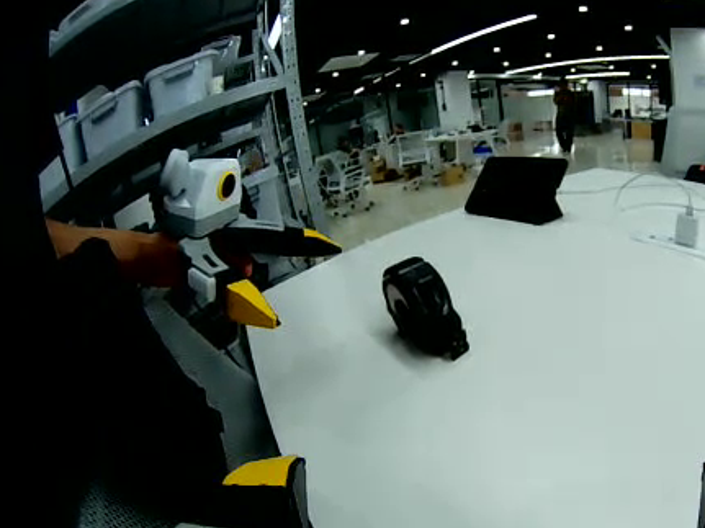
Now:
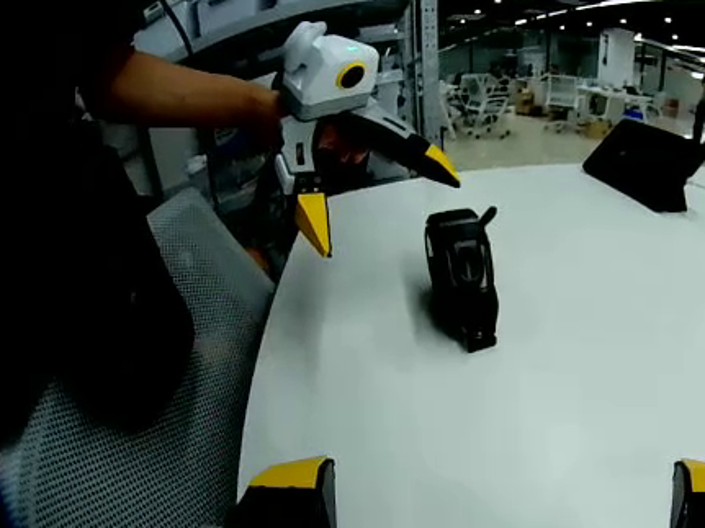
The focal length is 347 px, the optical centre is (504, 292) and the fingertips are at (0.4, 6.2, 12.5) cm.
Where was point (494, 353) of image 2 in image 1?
[472, 355]
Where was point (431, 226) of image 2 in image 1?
[390, 276]
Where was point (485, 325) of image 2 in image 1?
[456, 337]
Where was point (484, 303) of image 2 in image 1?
[450, 321]
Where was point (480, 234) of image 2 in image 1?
[430, 271]
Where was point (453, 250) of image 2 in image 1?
[419, 286]
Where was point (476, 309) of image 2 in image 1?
[446, 328]
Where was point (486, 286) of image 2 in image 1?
[447, 309]
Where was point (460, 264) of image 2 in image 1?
[428, 293]
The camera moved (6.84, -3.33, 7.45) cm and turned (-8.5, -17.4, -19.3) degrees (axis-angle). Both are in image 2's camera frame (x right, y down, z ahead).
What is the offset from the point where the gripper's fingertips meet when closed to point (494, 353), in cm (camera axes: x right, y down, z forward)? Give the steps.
Same point in image 1: (472, 355)
Lens distortion: small
With the camera's turn undone = (472, 355) rotated by (8.5, 17.4, 19.3) degrees = (566, 308)
Parallax in x = 566 − 494 = 72 px
Pixels from centre = 566 − 504 = 62 px
Depth = (focal length × move right − pixels from centre × move ahead) ÷ parallax = (347 × 6.84 − 62 × 7.45) ÷ 72 = (2373.48 − 461.9) ÷ 72 = 1911.58 ÷ 72 = 26.5 cm
Right of the camera = (x − centre x) × depth ÷ focal length = (494 − 504) × 26.5 ÷ 347 = -0.8 cm
Down from the camera = (y − centre y) × depth ÷ focal length = (353 − 292) × 26.5 ÷ 347 = 4.7 cm
Offset = (right, down, depth) − fingertips = (-0.8, 4.7, 26.5) − (0.4, 6.2, 12.5) = (-1.2, -1.5, 14.0) cm
If I closed now, would that point be between the fingertips? no
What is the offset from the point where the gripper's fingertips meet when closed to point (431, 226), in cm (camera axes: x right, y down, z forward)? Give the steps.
Same point in image 1: (390, 276)
Lens distortion: small
With the camera's turn undone = (390, 276) rotated by (8.5, 17.4, 19.3) degrees = (516, 207)
Parallax in x = 516 − 431 = 85 px
Pixels from centre = 516 − 504 = 12 px
Depth = (focal length × move right − pixels from centre × move ahead) ÷ parallax = (347 × 6.84 − 12 × 7.45) ÷ 85 = (2373.48 − 89.4) ÷ 85 = 2284.08 ÷ 85 = 26.9 cm
Right of the camera ≈ -5.9 cm
Down from the camera ≈ -5.3 cm
Offset = (right, down, depth) − fingertips = (-5.9, -5.3, 26.9) − (0.4, 6.2, 12.5) = (-6.3, -11.5, 14.4) cm
If I closed now, would that point be between the fingertips? no
